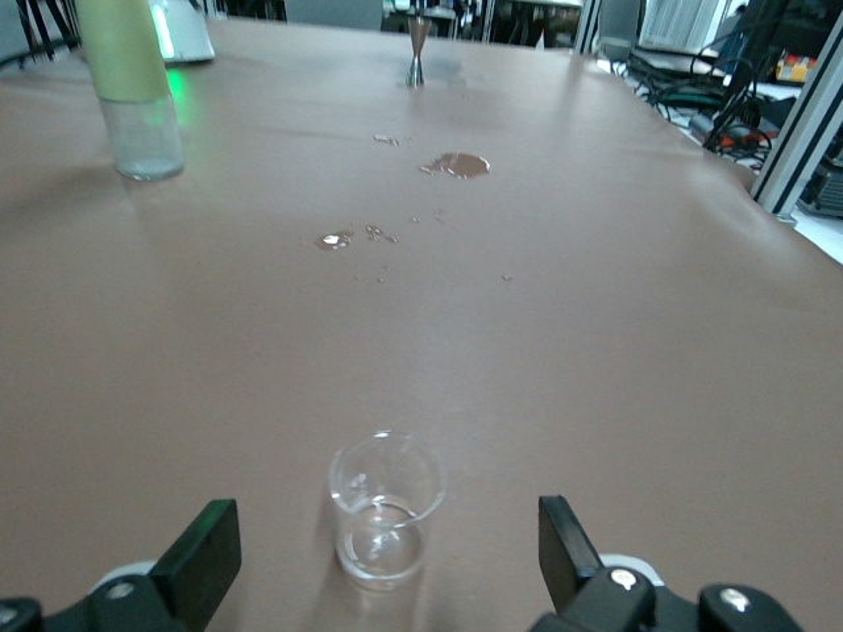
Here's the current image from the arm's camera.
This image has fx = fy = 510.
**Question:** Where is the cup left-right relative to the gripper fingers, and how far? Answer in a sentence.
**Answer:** The horizontal offset in the image from the tool tip to the cup is 10 millimetres left.

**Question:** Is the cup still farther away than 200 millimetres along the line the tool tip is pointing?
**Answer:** no

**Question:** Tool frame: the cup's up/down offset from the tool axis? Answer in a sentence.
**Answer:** From the hand camera's perspective, the cup is offset from the gripper centerline by 53 millimetres down.

